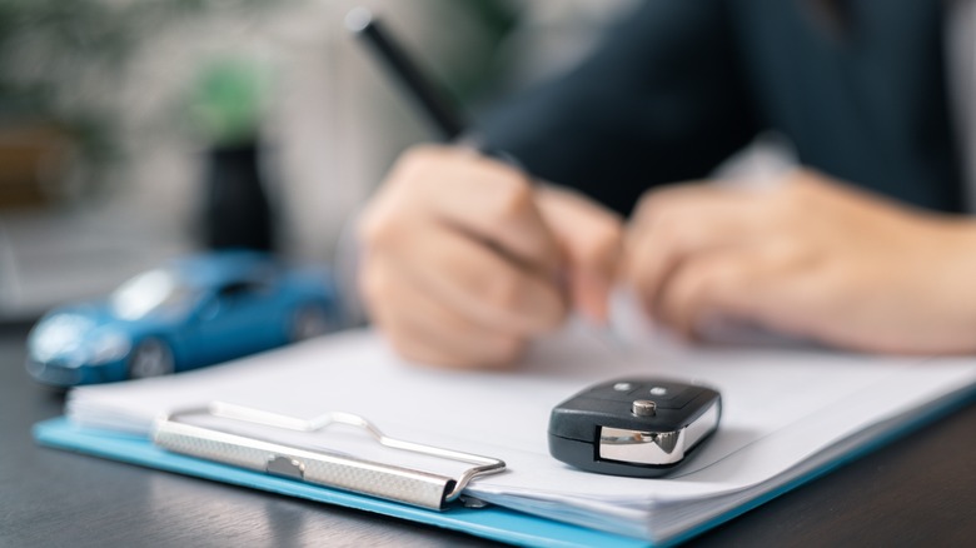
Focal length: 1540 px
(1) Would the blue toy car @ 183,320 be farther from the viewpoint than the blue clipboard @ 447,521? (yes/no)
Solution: yes
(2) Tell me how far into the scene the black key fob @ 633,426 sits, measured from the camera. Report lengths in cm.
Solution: 41.1 cm
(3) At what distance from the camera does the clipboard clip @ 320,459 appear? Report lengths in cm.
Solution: 42.8 cm
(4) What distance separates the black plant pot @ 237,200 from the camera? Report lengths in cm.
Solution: 84.6 cm
